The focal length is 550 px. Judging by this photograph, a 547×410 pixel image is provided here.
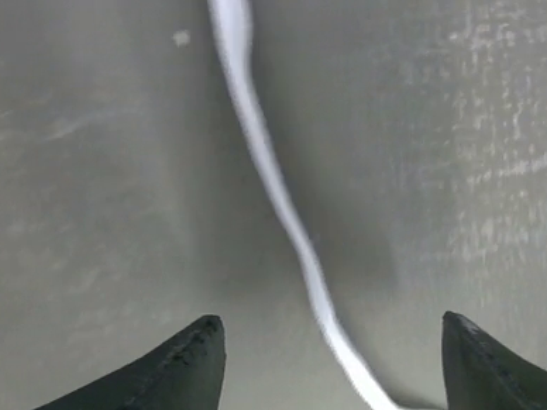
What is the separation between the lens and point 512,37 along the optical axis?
0.465 feet

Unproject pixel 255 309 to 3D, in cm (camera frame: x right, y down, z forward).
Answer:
(-0.5, 3.1, 16.4)

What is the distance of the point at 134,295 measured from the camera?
16.0cm

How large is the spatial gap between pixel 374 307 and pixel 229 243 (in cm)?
4.9

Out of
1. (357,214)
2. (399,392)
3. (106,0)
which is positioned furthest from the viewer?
(399,392)

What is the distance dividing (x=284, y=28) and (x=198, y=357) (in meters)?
0.08

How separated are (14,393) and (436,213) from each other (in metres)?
0.14

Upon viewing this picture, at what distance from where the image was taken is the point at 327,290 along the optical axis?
163 mm

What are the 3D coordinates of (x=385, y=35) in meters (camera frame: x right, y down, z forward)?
(0.028, -0.042, 0.140)

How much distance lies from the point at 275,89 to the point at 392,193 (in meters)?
0.04

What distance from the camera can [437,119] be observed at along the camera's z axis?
148 millimetres

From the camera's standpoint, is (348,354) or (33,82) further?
(348,354)

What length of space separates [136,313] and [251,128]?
64 mm

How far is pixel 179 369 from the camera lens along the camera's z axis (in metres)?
0.11

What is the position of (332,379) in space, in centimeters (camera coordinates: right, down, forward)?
(1.9, 5.7, 17.4)

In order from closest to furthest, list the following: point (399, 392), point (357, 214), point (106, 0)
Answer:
1. point (106, 0)
2. point (357, 214)
3. point (399, 392)

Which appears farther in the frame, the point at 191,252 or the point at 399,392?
the point at 399,392

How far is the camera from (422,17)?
0.14m

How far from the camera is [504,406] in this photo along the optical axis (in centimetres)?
9.1

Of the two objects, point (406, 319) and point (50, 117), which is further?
point (406, 319)

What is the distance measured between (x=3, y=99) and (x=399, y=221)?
106mm

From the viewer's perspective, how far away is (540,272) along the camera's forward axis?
165 millimetres

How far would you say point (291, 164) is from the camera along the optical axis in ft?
0.49
